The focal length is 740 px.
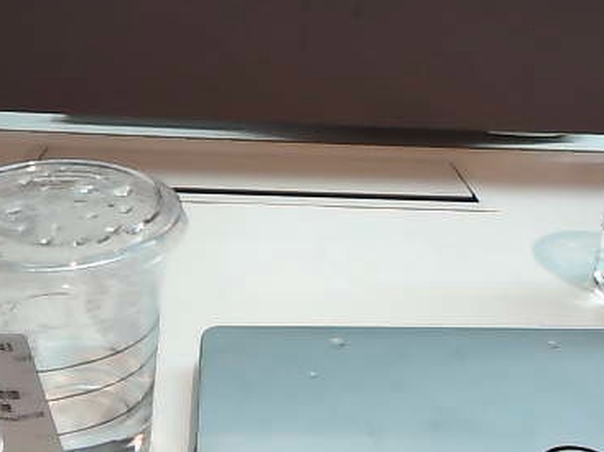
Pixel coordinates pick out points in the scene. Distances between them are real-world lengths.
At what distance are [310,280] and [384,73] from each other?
29.7cm

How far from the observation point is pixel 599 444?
0.334 m

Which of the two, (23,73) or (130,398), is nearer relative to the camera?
(130,398)

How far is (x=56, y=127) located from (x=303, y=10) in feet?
0.854

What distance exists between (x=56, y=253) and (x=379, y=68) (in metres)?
0.516

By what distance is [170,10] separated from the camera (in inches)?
26.51

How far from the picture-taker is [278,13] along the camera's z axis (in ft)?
2.236

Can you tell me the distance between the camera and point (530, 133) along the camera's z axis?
2.492ft

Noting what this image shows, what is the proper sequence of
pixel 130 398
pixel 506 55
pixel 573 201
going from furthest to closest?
1. pixel 506 55
2. pixel 573 201
3. pixel 130 398

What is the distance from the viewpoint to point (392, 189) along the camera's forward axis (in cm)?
64.7

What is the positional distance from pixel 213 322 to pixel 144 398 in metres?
0.134

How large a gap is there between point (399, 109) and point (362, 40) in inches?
3.10

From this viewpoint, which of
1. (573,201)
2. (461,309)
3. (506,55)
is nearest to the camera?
(461,309)

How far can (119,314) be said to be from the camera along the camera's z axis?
269 millimetres

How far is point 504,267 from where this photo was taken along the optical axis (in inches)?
20.84

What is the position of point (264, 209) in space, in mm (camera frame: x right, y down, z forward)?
(-30, -13, 592)

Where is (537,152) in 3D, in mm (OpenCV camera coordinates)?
(238, -75, 766)

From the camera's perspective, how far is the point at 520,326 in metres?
0.458

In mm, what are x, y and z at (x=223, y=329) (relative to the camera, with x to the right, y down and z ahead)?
(-42, 55, 396)

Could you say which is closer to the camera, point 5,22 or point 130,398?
point 130,398

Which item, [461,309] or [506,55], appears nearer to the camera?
[461,309]

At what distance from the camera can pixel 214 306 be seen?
0.454 meters

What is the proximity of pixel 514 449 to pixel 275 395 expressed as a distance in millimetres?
109
